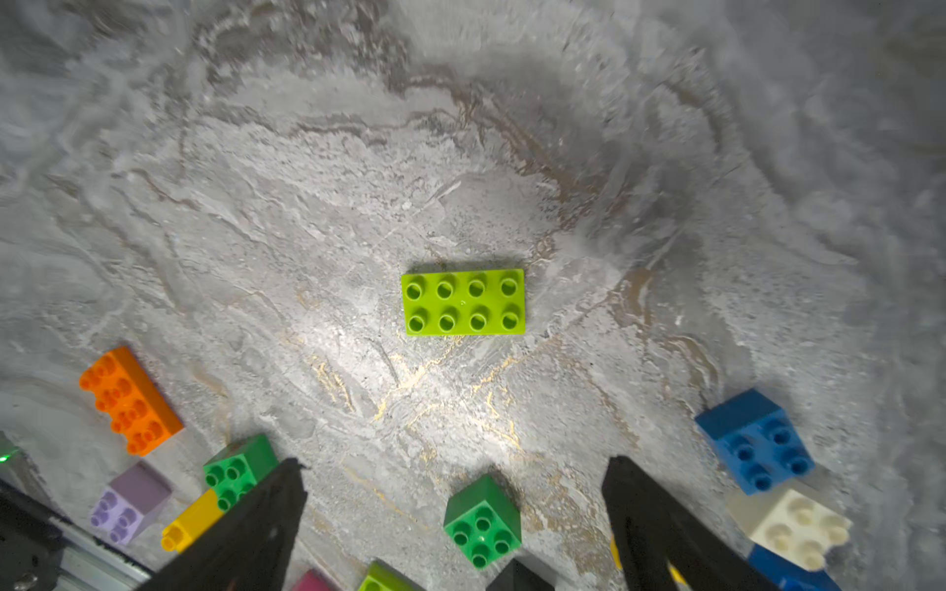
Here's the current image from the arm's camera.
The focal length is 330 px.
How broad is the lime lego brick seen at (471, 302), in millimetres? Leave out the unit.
31
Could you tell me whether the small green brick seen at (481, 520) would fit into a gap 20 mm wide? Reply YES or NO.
NO.
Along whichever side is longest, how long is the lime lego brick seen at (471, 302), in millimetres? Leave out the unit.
62
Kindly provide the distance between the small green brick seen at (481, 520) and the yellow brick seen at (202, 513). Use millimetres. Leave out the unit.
172
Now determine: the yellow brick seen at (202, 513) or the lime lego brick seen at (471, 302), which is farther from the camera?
yellow brick
